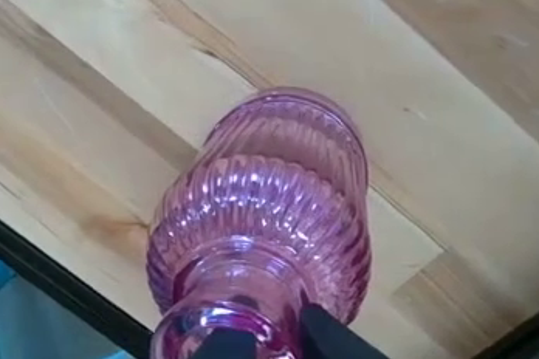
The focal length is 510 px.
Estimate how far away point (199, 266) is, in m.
0.11
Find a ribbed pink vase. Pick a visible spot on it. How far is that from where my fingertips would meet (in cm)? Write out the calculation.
Where the fingertips would meet: pixel (275, 328), depth ≈ 10.9 cm
Ribbed pink vase: pixel (259, 249), depth ≈ 11.2 cm
Ahead = object depth − fingertip depth = 11.2 − 10.9 = 0.3 cm
Right of the fingertips ≈ -0.3 cm
Down from the fingertips ≈ -1.7 cm
Distance = √(ahead² + right² + down²) = √(0.3² + (-0.3)² + (-1.7)²) = 1.8 cm
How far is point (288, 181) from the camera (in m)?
0.12
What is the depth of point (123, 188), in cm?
22.4
